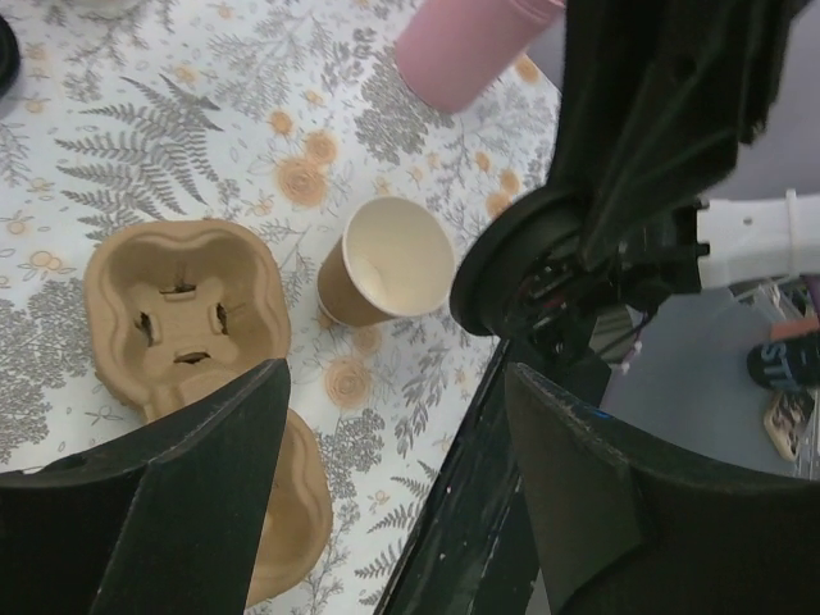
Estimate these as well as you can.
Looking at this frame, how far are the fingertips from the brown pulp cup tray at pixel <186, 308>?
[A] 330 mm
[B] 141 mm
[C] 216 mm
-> C
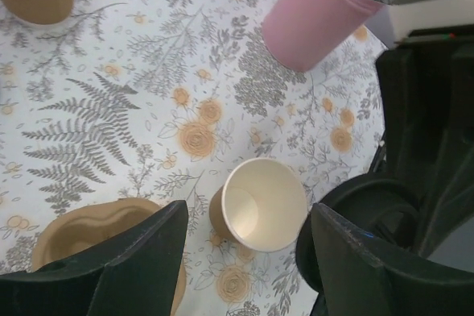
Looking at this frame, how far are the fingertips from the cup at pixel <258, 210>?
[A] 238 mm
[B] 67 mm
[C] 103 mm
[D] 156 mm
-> A
